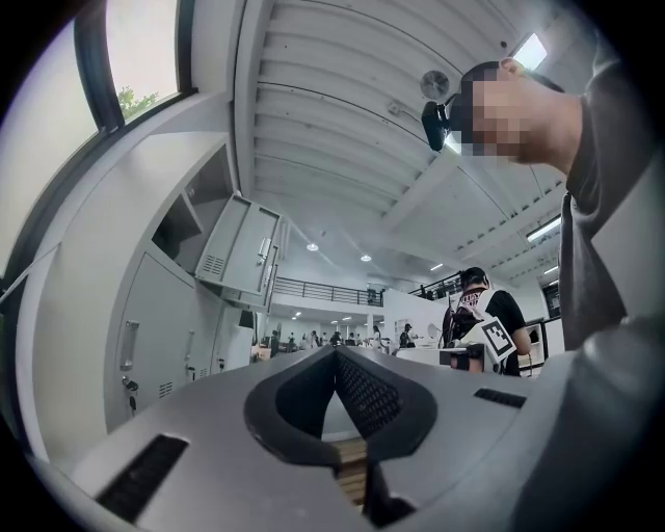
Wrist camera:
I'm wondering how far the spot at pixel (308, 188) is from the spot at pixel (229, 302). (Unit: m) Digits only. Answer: 1.60
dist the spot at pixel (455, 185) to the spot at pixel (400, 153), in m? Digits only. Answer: 0.85
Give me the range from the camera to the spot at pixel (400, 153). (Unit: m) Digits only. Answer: 1.33
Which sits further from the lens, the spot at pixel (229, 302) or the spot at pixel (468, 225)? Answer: spot at pixel (468, 225)
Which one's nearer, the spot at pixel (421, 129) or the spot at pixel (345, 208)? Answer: spot at pixel (421, 129)
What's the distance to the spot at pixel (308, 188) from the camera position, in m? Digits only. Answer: 1.85
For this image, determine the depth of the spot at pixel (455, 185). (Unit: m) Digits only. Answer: 1.52
